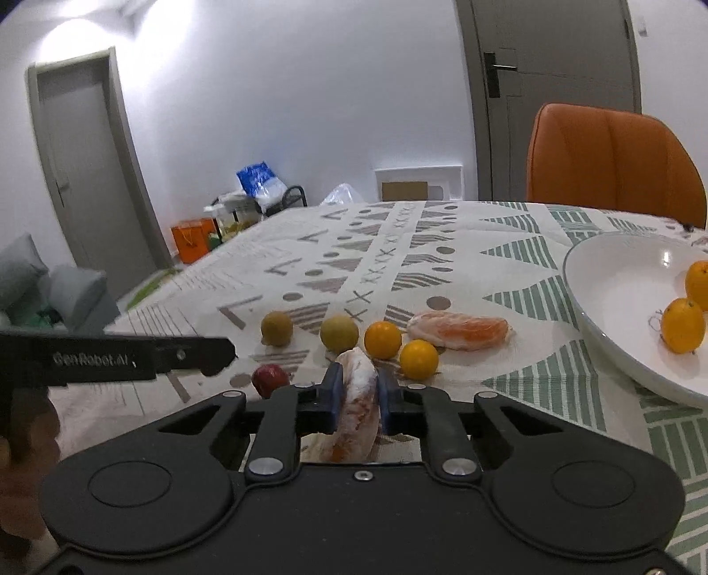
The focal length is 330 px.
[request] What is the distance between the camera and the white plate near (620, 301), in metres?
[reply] roughly 0.21 m
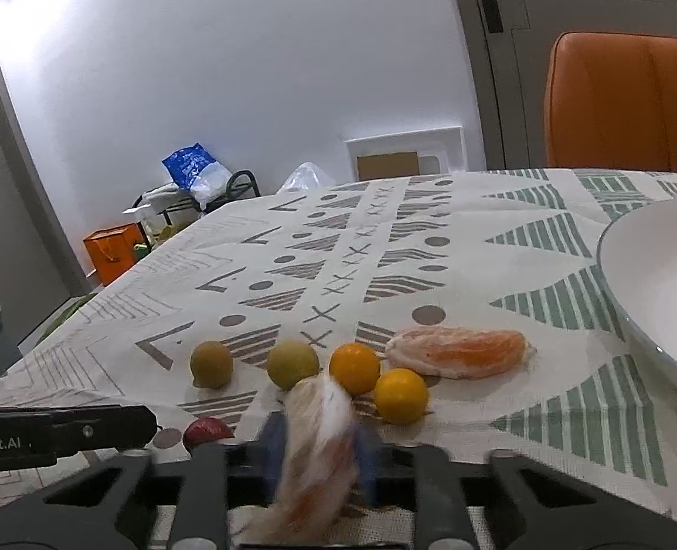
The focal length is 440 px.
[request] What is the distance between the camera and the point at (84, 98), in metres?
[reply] roughly 1.96 m
